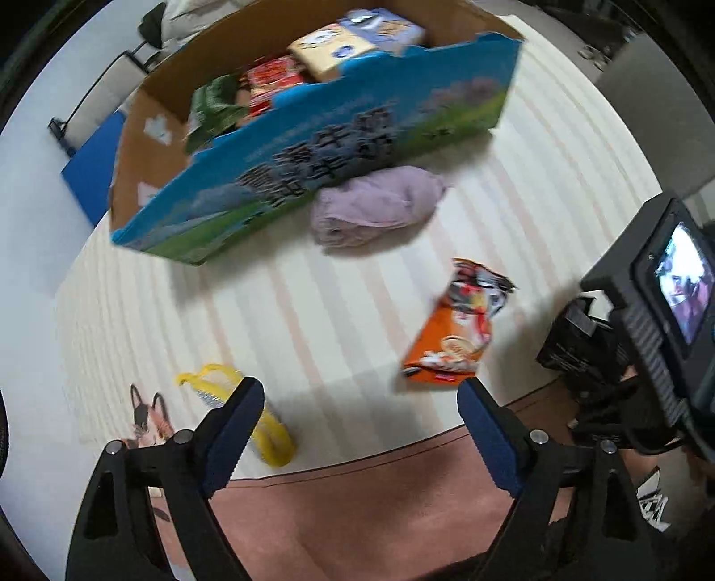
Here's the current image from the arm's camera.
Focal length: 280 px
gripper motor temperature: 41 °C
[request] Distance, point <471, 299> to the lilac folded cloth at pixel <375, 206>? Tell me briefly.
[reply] Roughly 0.092 m in a straight line.
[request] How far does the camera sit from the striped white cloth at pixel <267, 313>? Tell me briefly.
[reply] It's 0.229 m away.
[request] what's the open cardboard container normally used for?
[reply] it's used for holding, storing or carrying things.
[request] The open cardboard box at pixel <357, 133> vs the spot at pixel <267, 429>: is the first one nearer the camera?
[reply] yep
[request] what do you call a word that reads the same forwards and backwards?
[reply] it's called a palindrome.
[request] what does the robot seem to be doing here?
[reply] picking up or sorting items on a table
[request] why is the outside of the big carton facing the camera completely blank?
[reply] it isn't blank, it has large printed characters on it.
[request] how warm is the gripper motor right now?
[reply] 41 °c
